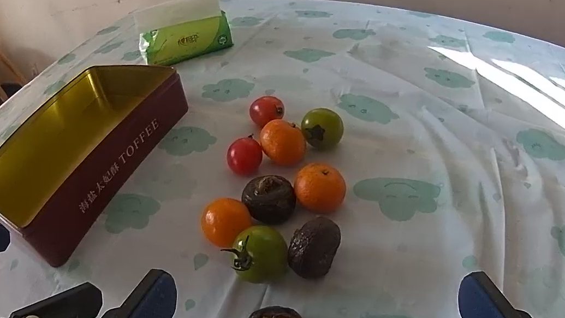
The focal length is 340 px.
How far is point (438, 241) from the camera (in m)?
0.23
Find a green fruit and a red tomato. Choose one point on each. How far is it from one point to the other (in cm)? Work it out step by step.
Green fruit: at (321, 126), depth ~ 28.1 cm
Red tomato: at (267, 109), depth ~ 31.2 cm
Difference across the image ~ 5.5 cm
Depth difference = 31.2 - 28.1 = 3.1 cm
Total distance = sqrt(difference across the image**2 + depth difference**2) = sqrt(5.5**2 + 3.1**2) = 6.3 cm
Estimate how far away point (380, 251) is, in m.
0.23
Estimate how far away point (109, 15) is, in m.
1.07
